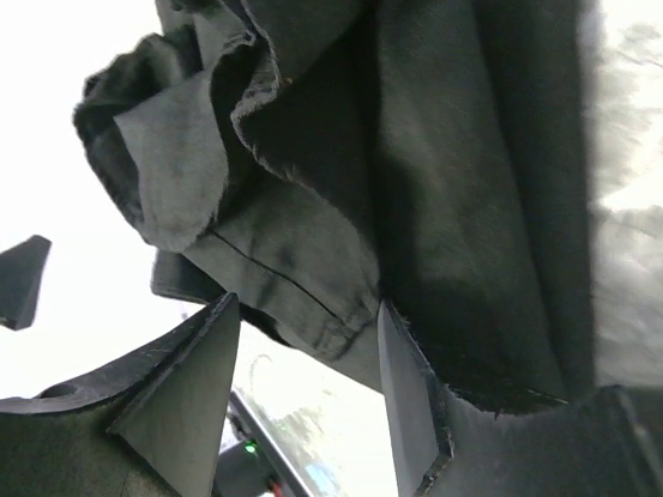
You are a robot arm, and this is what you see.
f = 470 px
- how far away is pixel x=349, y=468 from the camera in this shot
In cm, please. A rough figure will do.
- 32 cm
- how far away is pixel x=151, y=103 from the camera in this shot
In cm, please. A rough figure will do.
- 18 cm
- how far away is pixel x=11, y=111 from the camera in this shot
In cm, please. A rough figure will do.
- 54 cm
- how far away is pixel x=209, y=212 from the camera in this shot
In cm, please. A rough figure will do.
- 16 cm
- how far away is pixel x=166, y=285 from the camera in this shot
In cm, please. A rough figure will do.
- 21 cm
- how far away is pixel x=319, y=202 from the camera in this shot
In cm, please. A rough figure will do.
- 14 cm
